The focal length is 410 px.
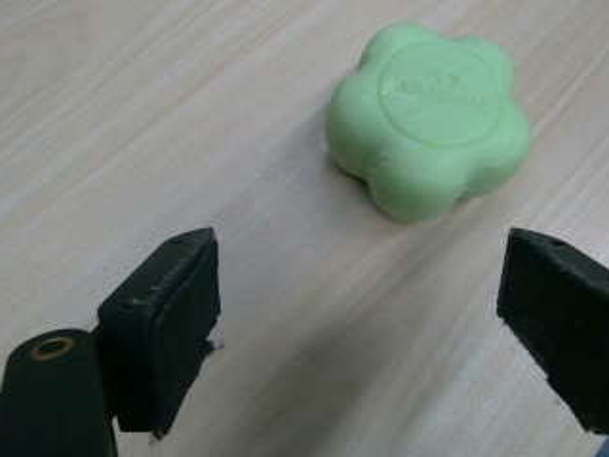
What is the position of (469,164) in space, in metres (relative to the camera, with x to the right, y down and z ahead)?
(0.049, -0.019, 0.119)

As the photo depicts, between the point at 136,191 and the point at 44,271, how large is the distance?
4.1 cm

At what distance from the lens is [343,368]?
0.444 feet

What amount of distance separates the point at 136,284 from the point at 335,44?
138mm

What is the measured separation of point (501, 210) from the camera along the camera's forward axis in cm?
15.0

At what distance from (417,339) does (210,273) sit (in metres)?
0.081

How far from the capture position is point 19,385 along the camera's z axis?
0.058 meters

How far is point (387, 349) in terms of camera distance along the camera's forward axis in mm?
137

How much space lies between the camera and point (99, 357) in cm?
6.8

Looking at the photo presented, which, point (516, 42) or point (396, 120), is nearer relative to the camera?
point (396, 120)

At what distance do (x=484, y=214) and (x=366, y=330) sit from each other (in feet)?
0.202

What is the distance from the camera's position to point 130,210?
152mm

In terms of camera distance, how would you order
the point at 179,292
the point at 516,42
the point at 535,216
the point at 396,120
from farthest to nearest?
the point at 516,42 → the point at 535,216 → the point at 396,120 → the point at 179,292

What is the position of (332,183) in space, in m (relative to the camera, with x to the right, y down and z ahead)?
(0.010, -0.017, 0.154)

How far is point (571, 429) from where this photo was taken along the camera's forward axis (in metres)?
0.129

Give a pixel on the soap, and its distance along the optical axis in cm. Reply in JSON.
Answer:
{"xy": [429, 119], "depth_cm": 12.1}

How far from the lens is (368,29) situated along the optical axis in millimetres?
174

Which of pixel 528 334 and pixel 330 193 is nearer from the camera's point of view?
pixel 528 334
